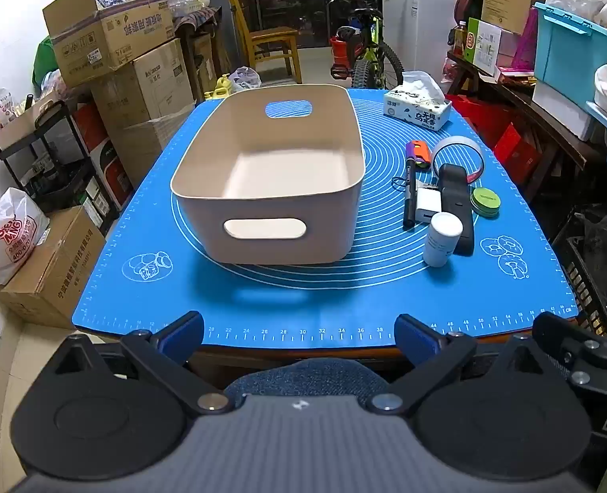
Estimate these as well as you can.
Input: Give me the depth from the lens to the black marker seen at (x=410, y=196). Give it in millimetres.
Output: 393 millimetres from the camera.
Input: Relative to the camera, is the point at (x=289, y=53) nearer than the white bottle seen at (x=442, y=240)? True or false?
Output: false
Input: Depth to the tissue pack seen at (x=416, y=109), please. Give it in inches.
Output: Around 21.5 inches.
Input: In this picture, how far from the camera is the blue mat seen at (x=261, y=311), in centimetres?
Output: Maybe 31.7 centimetres.
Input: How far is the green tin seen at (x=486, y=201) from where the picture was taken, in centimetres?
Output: Estimated at 38.0 centimetres.
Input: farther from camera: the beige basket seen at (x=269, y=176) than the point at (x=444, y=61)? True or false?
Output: false
